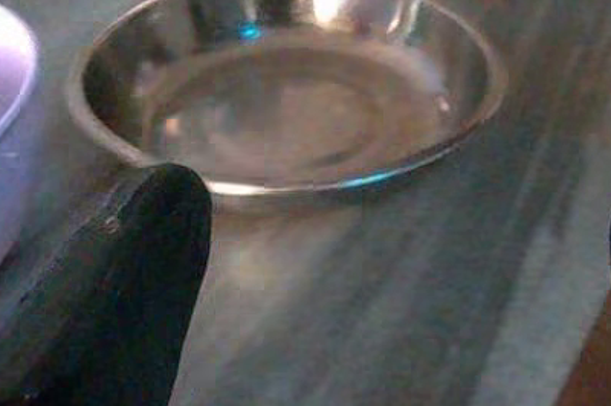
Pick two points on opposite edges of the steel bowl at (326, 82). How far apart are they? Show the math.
Real size ≈ 15.2 cm
Opposite edges: (72, 112), (499, 62)
Size in the image = sqrt((499 - 72)^2 + (112 - 62)^2) = 430 px
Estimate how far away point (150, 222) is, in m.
0.078
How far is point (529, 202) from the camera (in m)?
0.222
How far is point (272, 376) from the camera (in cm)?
16.5
